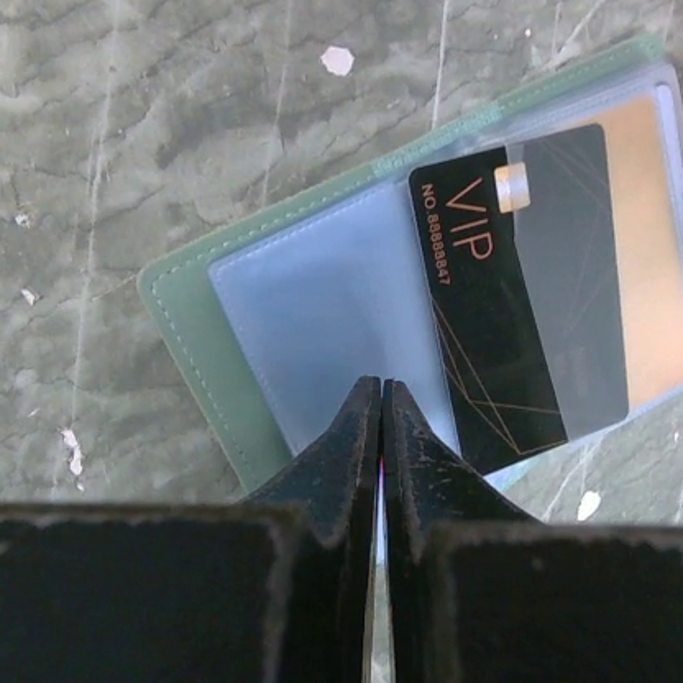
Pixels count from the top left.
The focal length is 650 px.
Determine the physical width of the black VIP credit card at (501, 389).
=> roughly 0.025 metres
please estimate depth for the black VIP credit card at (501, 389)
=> roughly 0.170 metres
